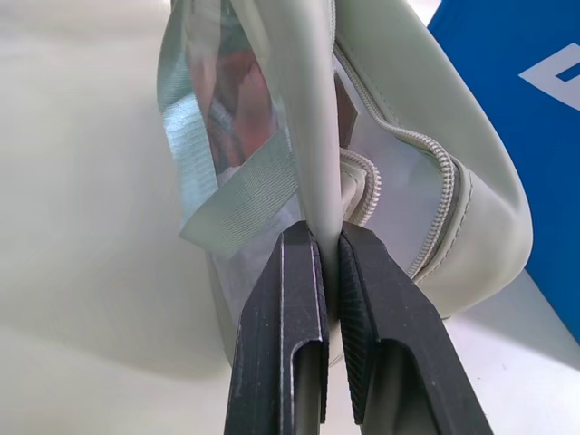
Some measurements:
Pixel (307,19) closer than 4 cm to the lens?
nope
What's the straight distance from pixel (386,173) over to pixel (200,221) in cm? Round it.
Roughly 7 cm.
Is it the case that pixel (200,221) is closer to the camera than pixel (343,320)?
nope
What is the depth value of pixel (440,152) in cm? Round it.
About 10 cm from the camera.
